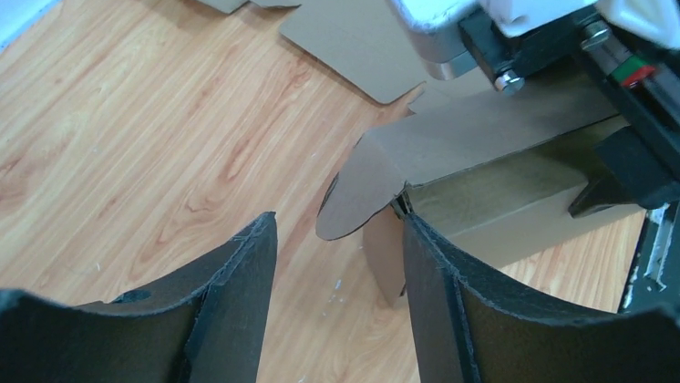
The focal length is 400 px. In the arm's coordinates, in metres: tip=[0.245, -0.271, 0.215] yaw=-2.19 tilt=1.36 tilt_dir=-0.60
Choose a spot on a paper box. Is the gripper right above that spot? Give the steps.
Paper box: pixel (484, 163)
Spot straight below the gripper: (359, 306)
Offset right in the image ≈ 0.059 m
Offset up in the image ≈ 0.026 m
Image right, in the arm's axes = (cos(yaw), sin(yaw)) = (cos(-2.19), sin(-2.19)) = (-0.580, -0.814)
Image up, in the arm's axes = (-sin(yaw), cos(yaw)) = (0.814, -0.580)
Move = offset right × image right + offset up × image up = 0.059 × (-0.580, -0.814) + 0.026 × (0.814, -0.580) = (-0.013, -0.063) m
Target = tip + move = (0.245, -0.271) + (-0.013, -0.063) = (0.232, -0.334) m
Distance to move = √((-0.013)² + (-0.063)²) = 0.064 m
Lined up (within 0.02 m)? 0.064 ≥ 0.02, so no
